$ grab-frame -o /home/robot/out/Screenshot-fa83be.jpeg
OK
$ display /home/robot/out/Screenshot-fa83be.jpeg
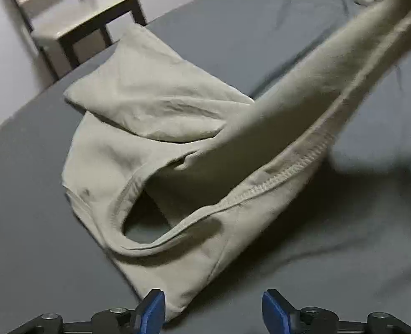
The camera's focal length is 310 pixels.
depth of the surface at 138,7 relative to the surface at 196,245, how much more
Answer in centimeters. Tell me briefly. My estimate is 97.5 cm.
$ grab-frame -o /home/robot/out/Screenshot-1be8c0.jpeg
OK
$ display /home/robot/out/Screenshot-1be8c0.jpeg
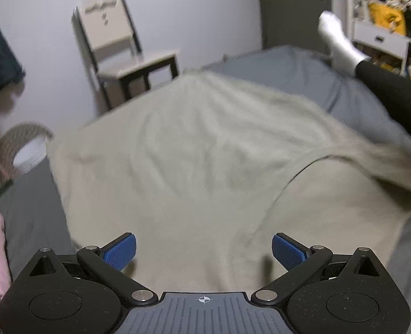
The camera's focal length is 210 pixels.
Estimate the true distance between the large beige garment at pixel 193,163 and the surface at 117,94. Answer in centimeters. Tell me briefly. roughly 140.1 cm
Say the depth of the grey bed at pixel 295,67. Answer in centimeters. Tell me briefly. Depth: 50.6 cm.
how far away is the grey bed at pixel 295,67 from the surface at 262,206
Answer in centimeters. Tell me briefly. Somewhere around 49.1 cm.
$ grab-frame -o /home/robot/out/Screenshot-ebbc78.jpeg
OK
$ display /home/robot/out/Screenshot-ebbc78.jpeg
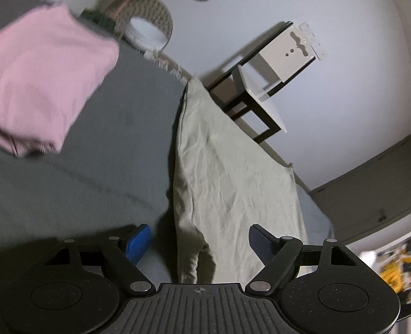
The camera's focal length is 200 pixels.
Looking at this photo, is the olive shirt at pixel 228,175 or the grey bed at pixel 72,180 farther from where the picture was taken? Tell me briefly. The olive shirt is the more distant one.
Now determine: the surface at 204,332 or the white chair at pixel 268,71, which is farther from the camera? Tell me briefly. That's the white chair at pixel 268,71.
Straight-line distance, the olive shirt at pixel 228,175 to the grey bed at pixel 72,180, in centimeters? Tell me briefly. Close to 19.1 cm.
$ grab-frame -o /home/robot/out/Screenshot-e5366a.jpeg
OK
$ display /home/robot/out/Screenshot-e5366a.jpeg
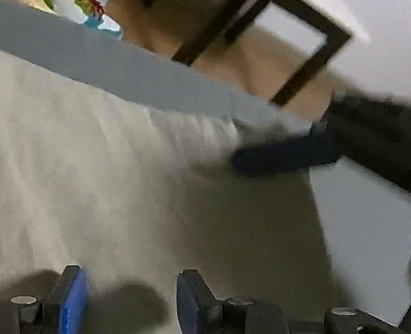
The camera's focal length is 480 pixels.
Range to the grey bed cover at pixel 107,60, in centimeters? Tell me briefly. I'd say 24.8 cm.
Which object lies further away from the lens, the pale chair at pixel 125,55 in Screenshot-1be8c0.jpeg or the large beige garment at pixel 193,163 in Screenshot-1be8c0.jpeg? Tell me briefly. Looks like the pale chair.
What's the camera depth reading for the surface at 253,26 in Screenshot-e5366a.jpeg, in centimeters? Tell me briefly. I'd estimate 165.7 cm.
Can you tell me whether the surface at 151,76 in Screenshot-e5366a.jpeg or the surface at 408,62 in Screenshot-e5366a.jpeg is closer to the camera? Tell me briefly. I'd say the surface at 151,76 in Screenshot-e5366a.jpeg.
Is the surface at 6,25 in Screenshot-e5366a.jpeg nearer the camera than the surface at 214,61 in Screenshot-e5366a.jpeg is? yep
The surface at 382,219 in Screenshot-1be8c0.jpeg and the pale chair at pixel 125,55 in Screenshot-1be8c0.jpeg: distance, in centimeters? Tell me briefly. They're about 160.1 cm apart.
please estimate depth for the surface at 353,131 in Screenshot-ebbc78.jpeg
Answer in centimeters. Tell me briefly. Looks like 175.6 cm.
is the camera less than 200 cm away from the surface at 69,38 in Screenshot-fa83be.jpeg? yep
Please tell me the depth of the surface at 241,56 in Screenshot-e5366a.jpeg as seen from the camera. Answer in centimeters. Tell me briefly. Its depth is about 158.0 cm.
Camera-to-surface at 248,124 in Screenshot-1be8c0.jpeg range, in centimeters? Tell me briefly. Its depth is about 28.7 cm.
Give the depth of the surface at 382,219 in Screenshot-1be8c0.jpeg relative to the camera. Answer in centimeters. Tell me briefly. Estimated at 15.9 cm.
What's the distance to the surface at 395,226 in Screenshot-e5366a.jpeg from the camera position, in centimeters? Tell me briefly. Its depth is about 36.8 cm.
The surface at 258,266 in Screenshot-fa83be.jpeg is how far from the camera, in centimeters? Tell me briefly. That's 21.6 cm.
